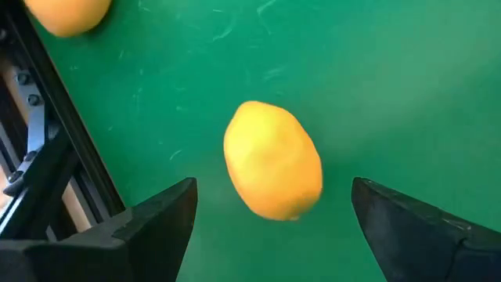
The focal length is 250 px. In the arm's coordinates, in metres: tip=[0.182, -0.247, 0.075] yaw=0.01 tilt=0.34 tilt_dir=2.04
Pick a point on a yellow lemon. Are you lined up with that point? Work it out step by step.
Yellow lemon: pixel (272, 161)
Where the gripper would land: (279, 176)
Error right in the image ~ -0.004 m
Error up in the image ~ 0.008 m
Image right, in the arm's axes = (cos(yaw), sin(yaw)) = (cos(0.01), sin(0.01)) = (1.000, 0.010)
Image up, in the arm's axes = (-sin(yaw), cos(yaw)) = (-0.010, 1.000)
Move = error right * image right + error up * image up = -0.004 * (1.000, 0.010) + 0.008 * (-0.010, 1.000) = (-0.004, 0.008) m
Target = tip + move = (0.182, -0.247) + (-0.004, 0.008) = (0.178, -0.239) m
Distance to move = sqrt((-0.004)**2 + 0.008**2) = 0.009 m
Lined up (within 0.02 m)? 0.009 < 0.02, so yes
